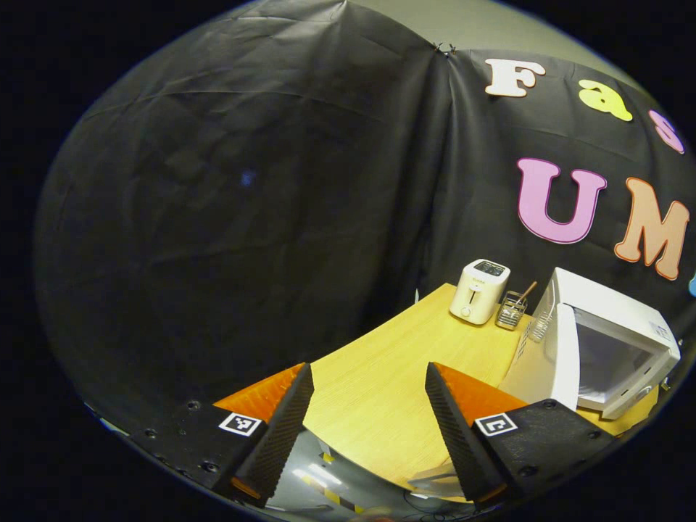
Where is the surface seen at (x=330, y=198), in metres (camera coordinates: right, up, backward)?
(-0.045, 0.172, -0.541)

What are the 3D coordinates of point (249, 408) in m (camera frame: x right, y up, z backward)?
(-0.047, -0.075, -0.078)

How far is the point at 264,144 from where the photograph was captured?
0.406m

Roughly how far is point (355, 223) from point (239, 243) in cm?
30.4

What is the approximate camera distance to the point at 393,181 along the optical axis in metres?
0.648

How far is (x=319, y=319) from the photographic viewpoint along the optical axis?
609 millimetres

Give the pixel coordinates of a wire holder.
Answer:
[511, 307]

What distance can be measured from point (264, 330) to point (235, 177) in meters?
0.395

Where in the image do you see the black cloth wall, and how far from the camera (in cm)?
(234, 218), 41.8 cm

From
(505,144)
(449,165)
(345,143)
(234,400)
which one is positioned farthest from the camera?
(449,165)

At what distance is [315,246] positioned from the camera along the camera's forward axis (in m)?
0.550

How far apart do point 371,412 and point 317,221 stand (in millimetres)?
461

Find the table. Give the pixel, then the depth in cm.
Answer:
(380, 377), 37.3 cm

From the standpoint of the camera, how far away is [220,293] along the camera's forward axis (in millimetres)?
433

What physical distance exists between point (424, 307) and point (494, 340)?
0.237m

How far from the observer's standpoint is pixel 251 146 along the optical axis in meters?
0.391

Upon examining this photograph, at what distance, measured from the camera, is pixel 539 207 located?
0.573 metres

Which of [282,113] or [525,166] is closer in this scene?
[282,113]

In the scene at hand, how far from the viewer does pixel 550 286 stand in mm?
396

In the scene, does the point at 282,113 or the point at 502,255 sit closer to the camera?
the point at 282,113
